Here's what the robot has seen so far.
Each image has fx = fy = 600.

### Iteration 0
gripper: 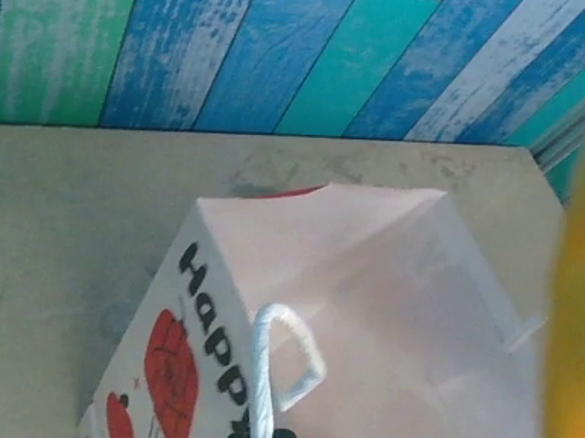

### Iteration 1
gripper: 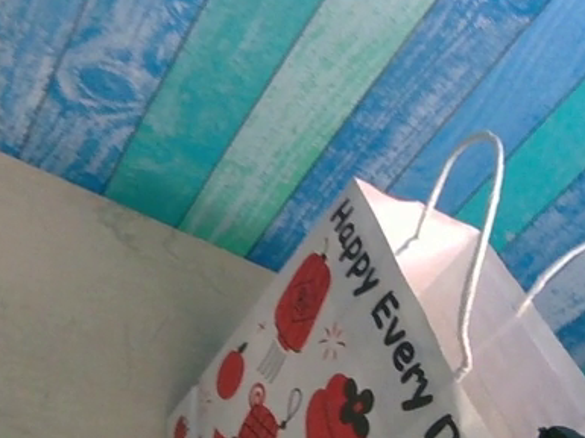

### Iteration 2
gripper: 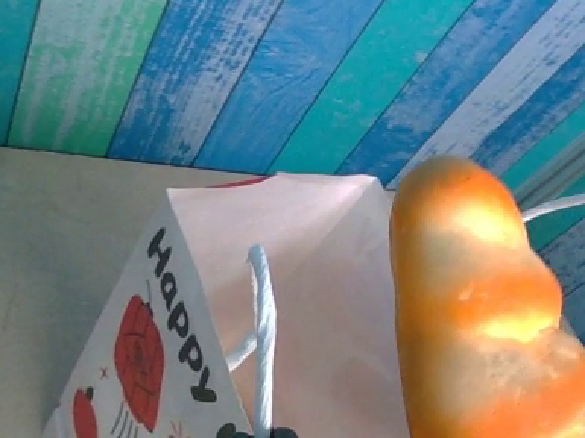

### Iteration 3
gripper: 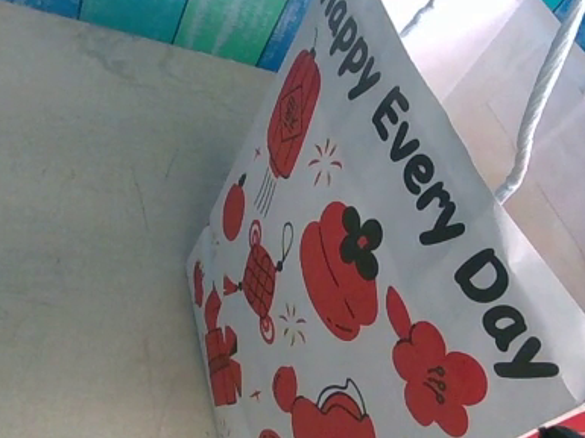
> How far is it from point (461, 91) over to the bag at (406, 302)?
about 0.183 m
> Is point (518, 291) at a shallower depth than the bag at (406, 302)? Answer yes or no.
yes
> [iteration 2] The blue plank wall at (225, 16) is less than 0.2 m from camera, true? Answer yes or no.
no
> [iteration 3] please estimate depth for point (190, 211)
about 0.477 m
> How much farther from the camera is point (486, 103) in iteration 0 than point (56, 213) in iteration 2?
0.261 m
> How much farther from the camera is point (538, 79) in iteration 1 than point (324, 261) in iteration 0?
0.421 m
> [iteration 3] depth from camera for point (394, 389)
about 0.221 m
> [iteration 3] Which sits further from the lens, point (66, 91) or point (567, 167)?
point (66, 91)
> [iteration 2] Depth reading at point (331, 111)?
about 0.655 m
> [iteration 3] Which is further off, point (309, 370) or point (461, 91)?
point (461, 91)
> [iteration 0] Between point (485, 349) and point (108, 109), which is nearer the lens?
point (485, 349)
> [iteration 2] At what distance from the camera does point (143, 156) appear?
about 0.611 m
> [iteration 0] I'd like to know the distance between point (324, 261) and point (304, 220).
about 0.023 m
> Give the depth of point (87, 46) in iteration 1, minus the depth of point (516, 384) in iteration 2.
0.427 m
